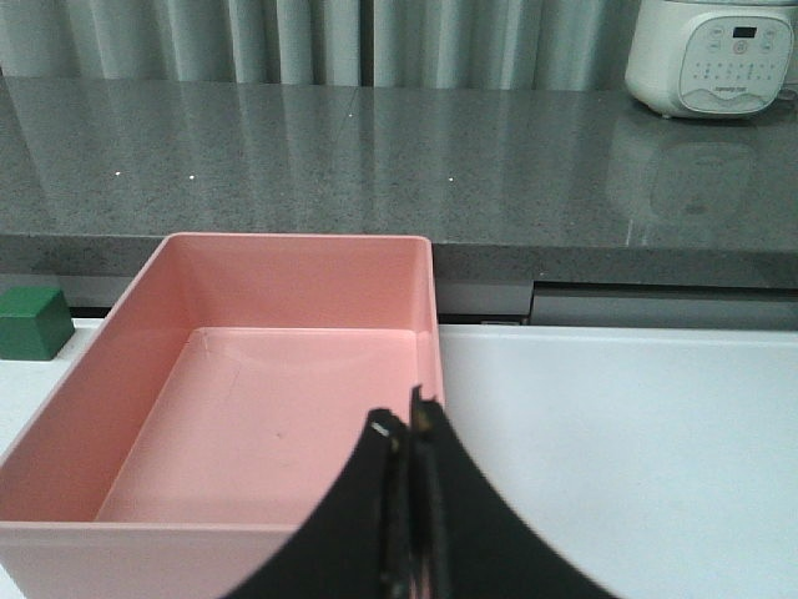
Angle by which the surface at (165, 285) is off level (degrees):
86
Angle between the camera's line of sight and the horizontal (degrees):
32
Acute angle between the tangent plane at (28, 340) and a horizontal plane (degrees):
90
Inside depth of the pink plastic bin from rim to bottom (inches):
3.9
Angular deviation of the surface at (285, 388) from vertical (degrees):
90
